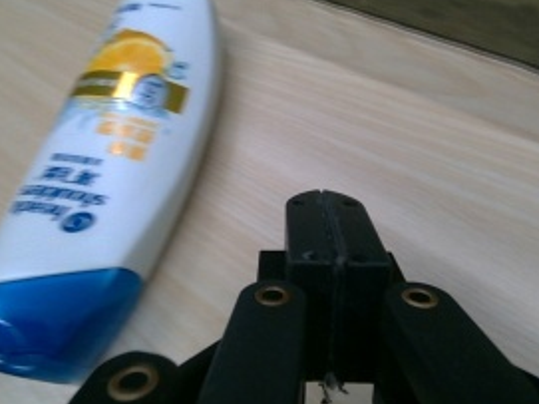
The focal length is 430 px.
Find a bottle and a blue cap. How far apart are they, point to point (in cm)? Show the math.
Bottle: at (80, 237), depth ≈ 14.0 cm
Blue cap: at (36, 327), depth ≈ 12.8 cm
Difference in the image plane ≈ 2.7 cm
Depth difference = 14.0 - 12.8 = 1.2 cm
Straight-line distance = sqrt(difference in the image plane^2 + depth difference^2) = sqrt(2.7^2 + 1.2^2) = 3.0 cm
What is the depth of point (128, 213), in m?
0.147
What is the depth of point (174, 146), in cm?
16.3
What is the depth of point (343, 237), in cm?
8.3
